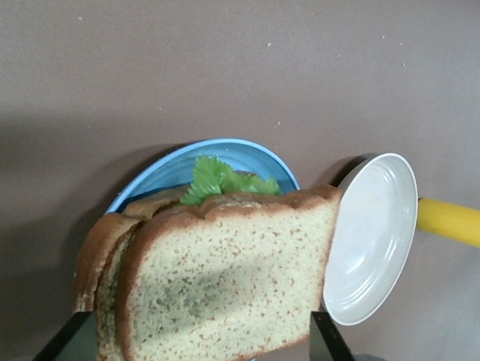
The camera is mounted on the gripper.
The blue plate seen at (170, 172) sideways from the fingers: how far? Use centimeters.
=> 2.7 centimeters to the left.
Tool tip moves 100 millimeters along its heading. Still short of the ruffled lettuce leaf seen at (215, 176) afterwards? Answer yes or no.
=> No.
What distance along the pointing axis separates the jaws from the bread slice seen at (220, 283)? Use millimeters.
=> ~40 millimeters.
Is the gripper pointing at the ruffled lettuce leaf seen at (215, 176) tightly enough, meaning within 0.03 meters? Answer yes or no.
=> No.
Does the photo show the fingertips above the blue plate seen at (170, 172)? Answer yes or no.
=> No.
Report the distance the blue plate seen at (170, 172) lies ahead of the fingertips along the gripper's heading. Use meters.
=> ~0.080 meters.
